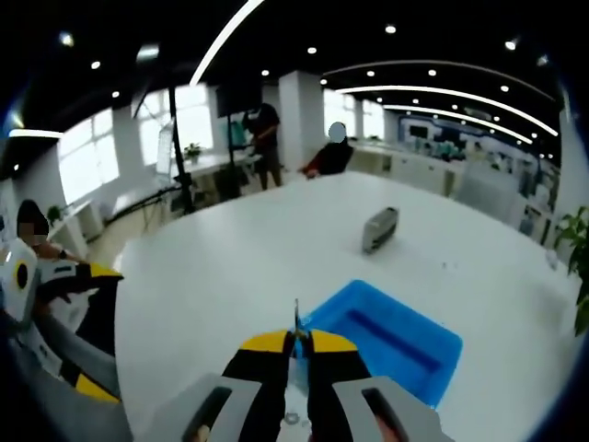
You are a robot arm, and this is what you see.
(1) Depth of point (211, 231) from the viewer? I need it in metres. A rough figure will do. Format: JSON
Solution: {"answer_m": 0.51}
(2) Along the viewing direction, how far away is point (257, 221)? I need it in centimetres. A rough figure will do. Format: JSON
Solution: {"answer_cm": 54}
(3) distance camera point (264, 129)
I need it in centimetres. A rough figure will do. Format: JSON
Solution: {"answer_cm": 206}
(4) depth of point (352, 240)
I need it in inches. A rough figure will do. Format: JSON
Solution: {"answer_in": 17}
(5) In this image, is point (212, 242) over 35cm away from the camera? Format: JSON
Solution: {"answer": true}
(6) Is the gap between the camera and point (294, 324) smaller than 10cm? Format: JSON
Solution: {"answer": false}
